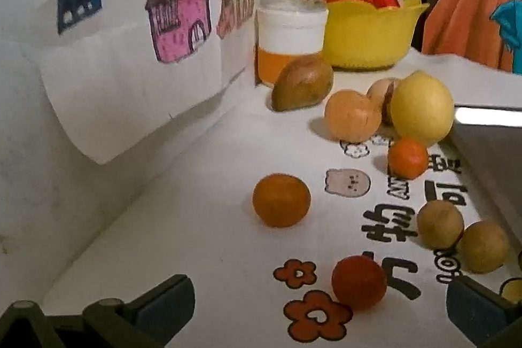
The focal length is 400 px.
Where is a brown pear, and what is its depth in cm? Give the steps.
Pixel: (302, 82)
Endpoints: (273, 87), (333, 77)
Span in pixels = sqrt((333 - 273)**2 + (87 - 77)**2) = 61 px
Physical span ~ 6.3 cm
Depth = focal length * physical span / span in pixels = 400 * 6.3 / 61 = 41.3 cm
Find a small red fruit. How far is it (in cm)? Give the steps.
Pixel: (359, 283)
Endpoints: (339, 261), (376, 303)
Span in pixels = sqrt((376 - 339)**2 + (303 - 261)**2) = 56 px
Physical span ~ 2.6 cm
Depth = focal length * physical span / span in pixels = 400 * 2.6 / 56 = 18.6 cm
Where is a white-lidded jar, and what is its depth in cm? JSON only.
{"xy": [290, 31], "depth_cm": 42.0}
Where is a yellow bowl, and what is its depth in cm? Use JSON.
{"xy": [370, 37], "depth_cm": 48.9}
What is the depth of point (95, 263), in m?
0.186
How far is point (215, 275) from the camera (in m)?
0.191
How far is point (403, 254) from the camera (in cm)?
21.3
